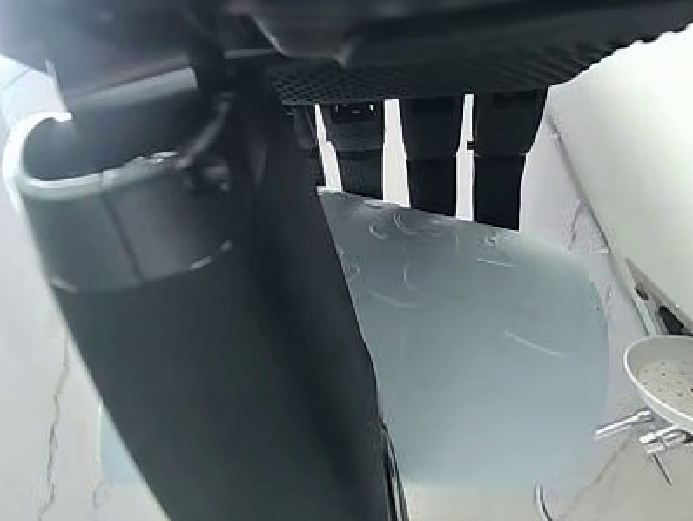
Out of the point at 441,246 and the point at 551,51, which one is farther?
the point at 441,246

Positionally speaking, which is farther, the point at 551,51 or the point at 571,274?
the point at 571,274

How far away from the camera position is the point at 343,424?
76 millimetres

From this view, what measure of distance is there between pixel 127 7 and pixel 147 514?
1240 mm

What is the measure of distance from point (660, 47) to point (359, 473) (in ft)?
1.12

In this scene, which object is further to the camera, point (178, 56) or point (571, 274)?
point (571, 274)

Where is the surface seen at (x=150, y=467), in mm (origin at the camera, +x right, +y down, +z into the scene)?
(-26, 27, 72)

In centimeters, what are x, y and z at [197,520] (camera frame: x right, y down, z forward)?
(-2.1, 3.6, 7.7)

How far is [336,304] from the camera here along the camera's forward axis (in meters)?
0.07

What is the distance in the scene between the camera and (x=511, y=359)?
10.9cm

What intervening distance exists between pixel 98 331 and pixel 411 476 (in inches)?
2.56

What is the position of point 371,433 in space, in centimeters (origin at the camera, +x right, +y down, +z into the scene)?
(0.4, 2.7, 8.3)

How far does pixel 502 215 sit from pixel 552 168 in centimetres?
66.0

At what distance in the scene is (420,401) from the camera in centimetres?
10.2

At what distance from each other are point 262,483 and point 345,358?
0.80 inches

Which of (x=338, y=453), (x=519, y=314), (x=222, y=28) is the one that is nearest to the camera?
(x=222, y=28)

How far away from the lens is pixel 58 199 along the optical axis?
5.7 cm

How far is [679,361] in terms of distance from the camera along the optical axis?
0.59 m

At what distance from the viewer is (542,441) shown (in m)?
0.11

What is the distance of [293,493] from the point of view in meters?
0.08

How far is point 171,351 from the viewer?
6.4cm

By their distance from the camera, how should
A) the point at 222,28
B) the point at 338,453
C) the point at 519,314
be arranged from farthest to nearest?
the point at 519,314, the point at 338,453, the point at 222,28

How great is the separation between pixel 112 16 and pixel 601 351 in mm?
110
